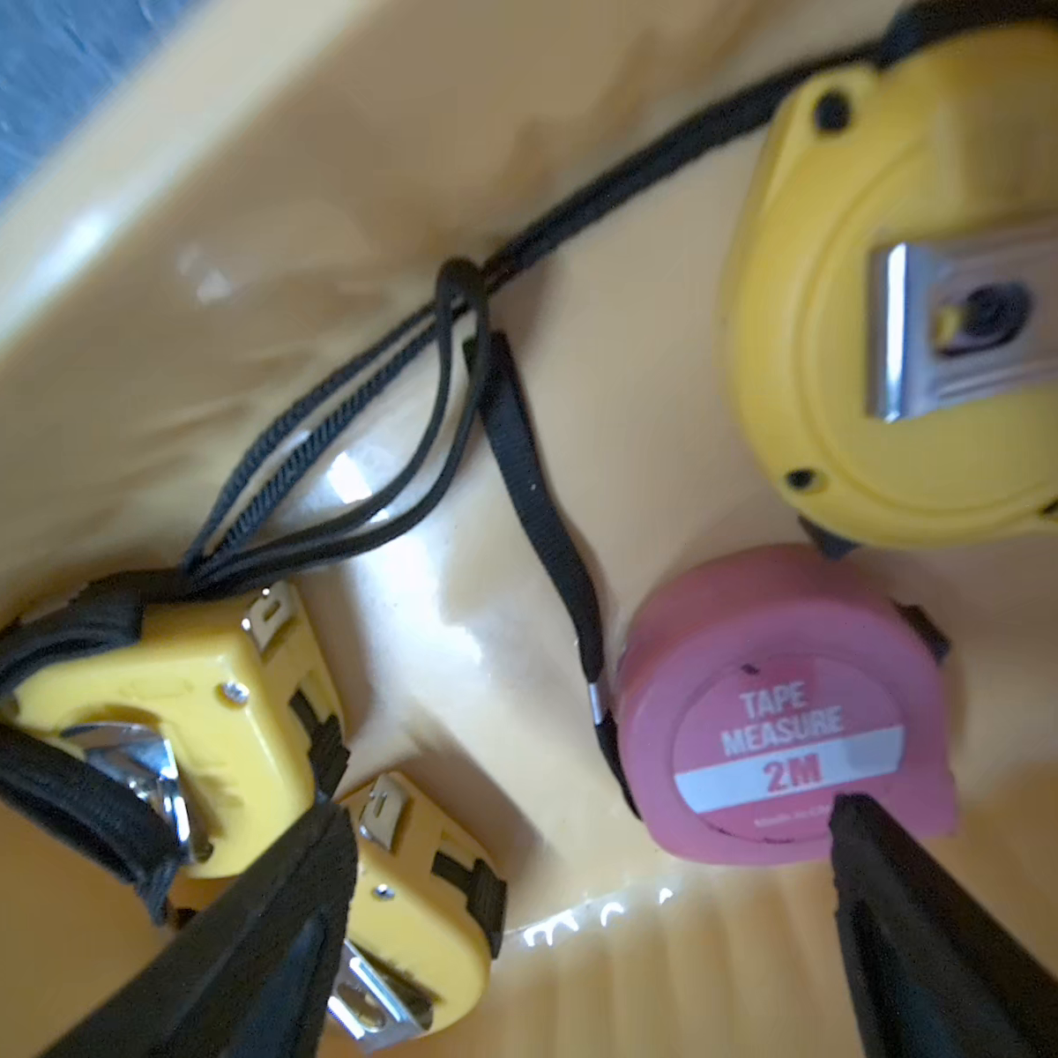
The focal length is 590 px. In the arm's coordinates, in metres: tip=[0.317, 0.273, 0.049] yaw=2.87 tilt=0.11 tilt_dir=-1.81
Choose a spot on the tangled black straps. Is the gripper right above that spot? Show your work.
Tangled black straps: at (340, 429)
Where the gripper would land: (590, 704)
Error right in the image ≈ -0.044 m
Error up in the image ≈ 0.056 m
Image right, in the arm's axes = (cos(yaw), sin(yaw)) = (cos(2.87), sin(2.87)) = (-0.963, 0.268)
Image up, in the arm's axes = (-sin(yaw), cos(yaw)) = (-0.268, -0.963)
Move = error right * image right + error up * image up = -0.044 * (-0.963, 0.268) + 0.056 * (-0.268, -0.963) = (0.027, -0.066) m
Target = tip + move = (0.317, 0.273) + (0.027, -0.066) = (0.344, 0.207) m
Distance to move = sqrt(0.027^2 + (-0.066)^2) = 0.071 m
Lined up (within 0.02 m)? 0.071 >= 0.02, so no
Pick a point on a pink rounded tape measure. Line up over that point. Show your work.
Pink rounded tape measure: at (786, 716)
Where the gripper would land: (590, 704)
Error right in the image ≈ 0.035 m
Error up in the image ≈ 0.014 m, after correcting for the viewing angle (in raw pixels, the point is below the landing spot)
Image right, in the arm's axes = (cos(yaw), sin(yaw)) = (cos(2.87), sin(2.87)) = (-0.963, 0.268)
Image up, in the arm's axes = (-sin(yaw), cos(yaw)) = (-0.268, -0.963)
Move = error right * image right + error up * image up = 0.035 * (-0.963, 0.268) + 0.014 * (-0.268, -0.963) = (-0.037, -0.004) m
Target = tip + move = (0.317, 0.273) + (-0.037, -0.004) = (0.280, 0.269) m
Distance to move = sqrt((-0.037)^2 + (-0.004)^2) = 0.037 m
Already lined up (within 0.02 m)? 0.037 >= 0.02, so no
